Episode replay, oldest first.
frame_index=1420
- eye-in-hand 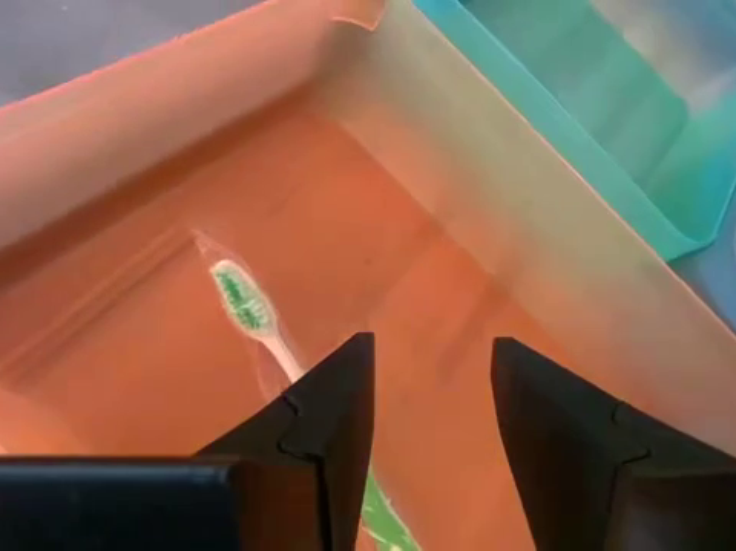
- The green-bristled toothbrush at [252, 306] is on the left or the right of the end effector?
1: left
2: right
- 1: left
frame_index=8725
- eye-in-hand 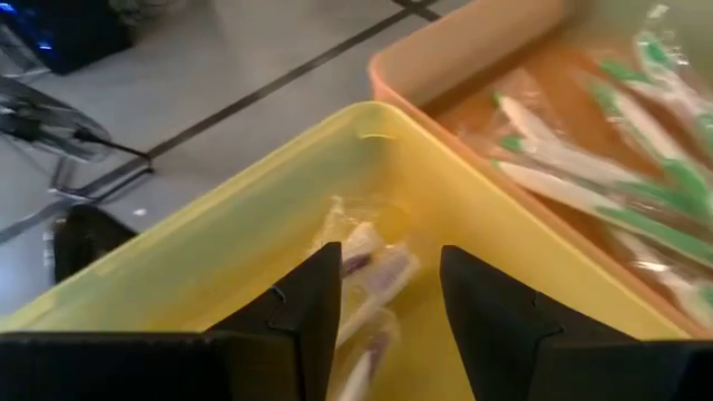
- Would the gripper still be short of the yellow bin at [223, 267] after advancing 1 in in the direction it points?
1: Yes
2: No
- 1: Yes
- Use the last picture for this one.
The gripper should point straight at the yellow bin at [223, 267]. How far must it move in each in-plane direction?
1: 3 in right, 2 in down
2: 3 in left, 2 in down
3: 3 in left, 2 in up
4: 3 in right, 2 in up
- 2: 3 in left, 2 in down
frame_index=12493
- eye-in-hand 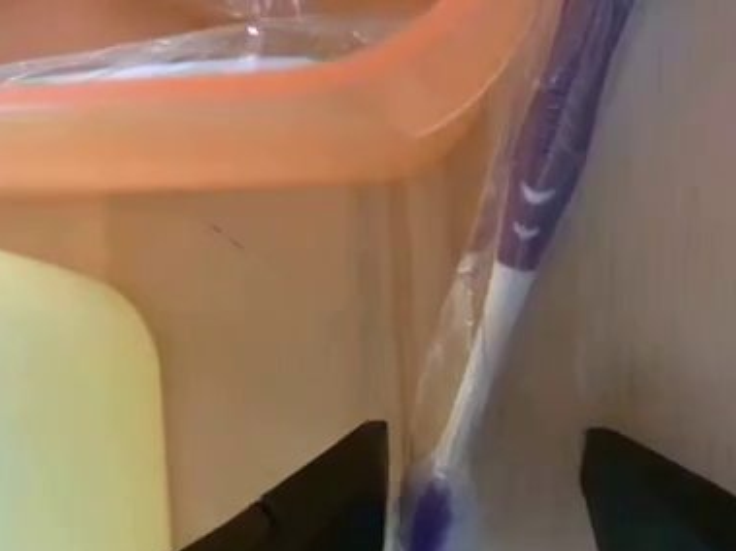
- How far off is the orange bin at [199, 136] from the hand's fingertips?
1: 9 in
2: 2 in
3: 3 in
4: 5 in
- 3: 3 in
